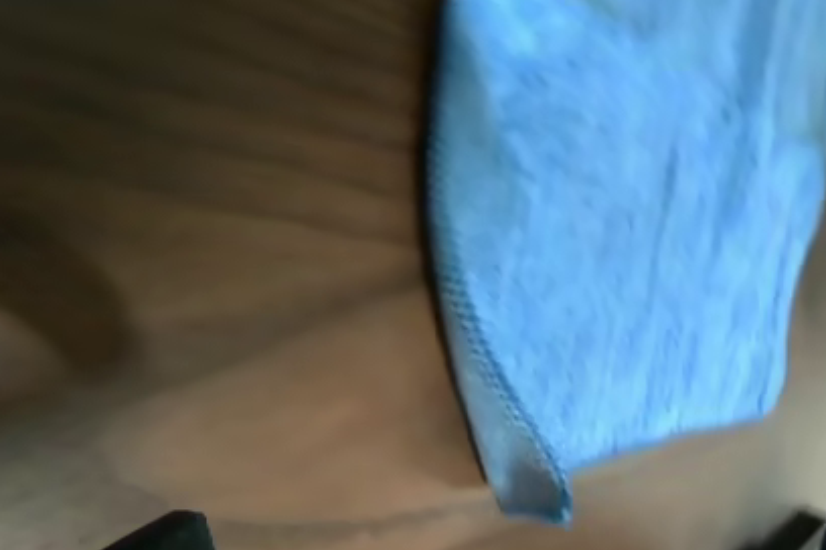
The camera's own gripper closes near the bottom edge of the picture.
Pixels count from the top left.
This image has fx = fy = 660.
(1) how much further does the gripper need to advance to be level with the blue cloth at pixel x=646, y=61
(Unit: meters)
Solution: 0.165 m
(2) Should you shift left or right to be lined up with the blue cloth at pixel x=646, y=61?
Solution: right
